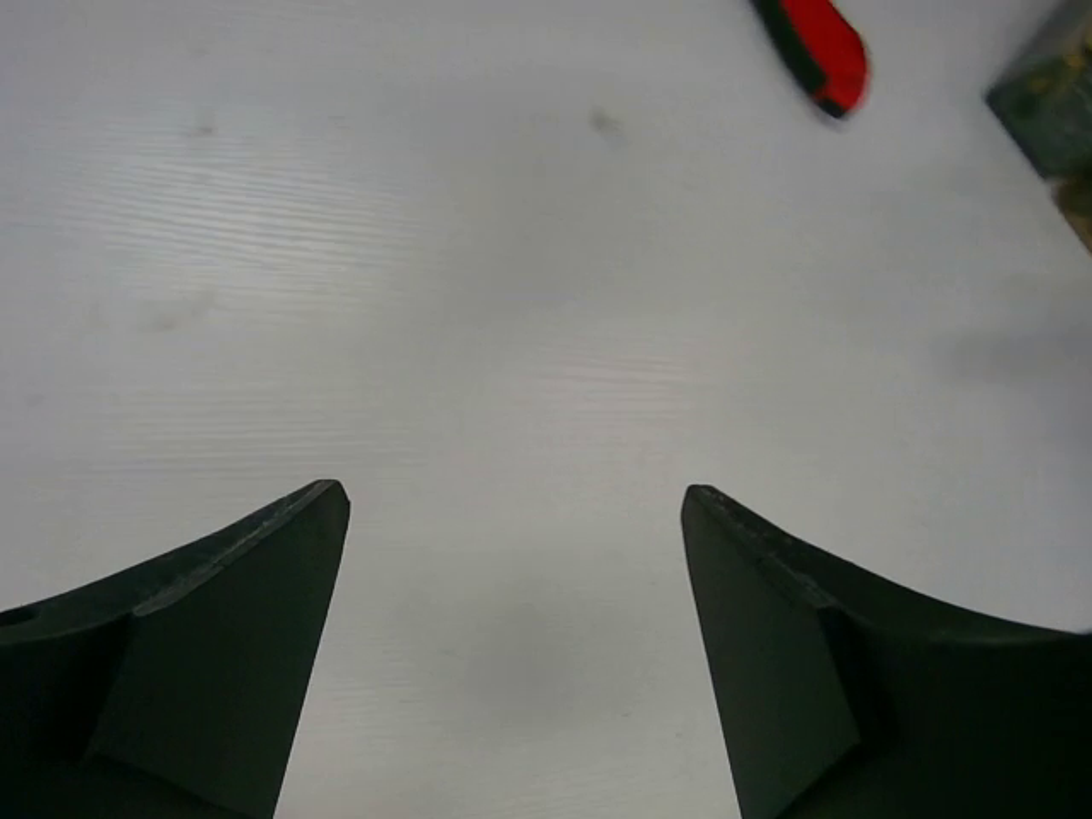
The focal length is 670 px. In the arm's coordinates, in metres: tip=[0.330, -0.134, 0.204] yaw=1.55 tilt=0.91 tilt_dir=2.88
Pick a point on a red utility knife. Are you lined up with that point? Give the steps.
Red utility knife: at (824, 52)
Where the gripper would land if it went straight down: (418, 452)
Gap right in the picture: about 0.212 m
Gap up in the picture: about 0.214 m
Picture right, in the arm's axes = (cos(yaw), sin(yaw)) = (cos(1.55), sin(1.55)) = (0.021, 1.000)
Picture up, in the arm's axes = (-sin(yaw), cos(yaw)) = (-1.000, 0.021)
Move = gap right * picture right + gap up * picture up = 0.212 * (0.021, 1.000) + 0.214 * (-1.000, 0.021) = (-0.210, 0.216) m
Target = tip + move = (0.330, -0.134) + (-0.210, 0.216) = (0.120, 0.082) m
Distance to move = sqrt((-0.210)^2 + 0.216^2) = 0.301 m
Lined up (within 0.02 m)? 0.301 >= 0.02, so no
